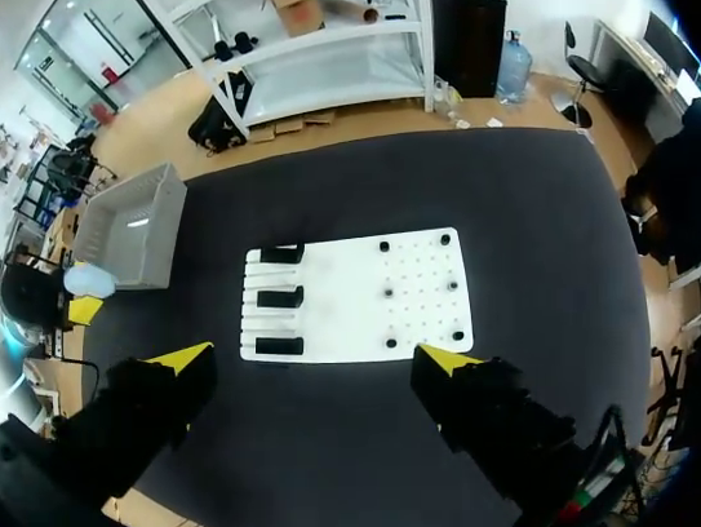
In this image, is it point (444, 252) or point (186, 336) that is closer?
point (444, 252)

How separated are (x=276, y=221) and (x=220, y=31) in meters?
1.621

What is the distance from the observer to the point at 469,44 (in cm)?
100.4

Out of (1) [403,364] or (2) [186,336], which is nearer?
(1) [403,364]

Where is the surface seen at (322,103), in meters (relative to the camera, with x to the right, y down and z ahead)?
(-0.141, -0.893, 1.340)

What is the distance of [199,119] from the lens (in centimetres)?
151.9

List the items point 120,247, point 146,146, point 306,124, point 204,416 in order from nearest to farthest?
1. point 204,416
2. point 120,247
3. point 306,124
4. point 146,146

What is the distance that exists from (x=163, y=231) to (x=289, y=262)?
0.814 ft

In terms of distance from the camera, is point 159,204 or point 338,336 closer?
point 338,336

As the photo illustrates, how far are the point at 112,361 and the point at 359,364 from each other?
492 mm

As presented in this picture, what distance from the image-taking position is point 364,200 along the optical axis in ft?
1.264

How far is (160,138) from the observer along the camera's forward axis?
1.811 meters

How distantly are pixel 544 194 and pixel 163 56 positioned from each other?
4108 millimetres

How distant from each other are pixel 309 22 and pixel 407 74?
665 millimetres

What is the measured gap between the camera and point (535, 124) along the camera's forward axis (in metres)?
1.207

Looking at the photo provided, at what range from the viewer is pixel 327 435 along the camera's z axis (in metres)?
0.290

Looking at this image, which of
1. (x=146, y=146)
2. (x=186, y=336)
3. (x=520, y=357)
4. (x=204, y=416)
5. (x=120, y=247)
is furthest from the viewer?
(x=146, y=146)

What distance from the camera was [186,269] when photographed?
40.2 cm

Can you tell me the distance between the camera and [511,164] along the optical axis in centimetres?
36.5

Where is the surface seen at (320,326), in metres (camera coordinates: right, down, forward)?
(-0.036, 0.078, 0.333)

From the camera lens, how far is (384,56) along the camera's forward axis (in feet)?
4.511

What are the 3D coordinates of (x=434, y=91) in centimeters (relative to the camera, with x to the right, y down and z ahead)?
(48.6, -93.1, 123.2)

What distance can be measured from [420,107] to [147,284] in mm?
1582
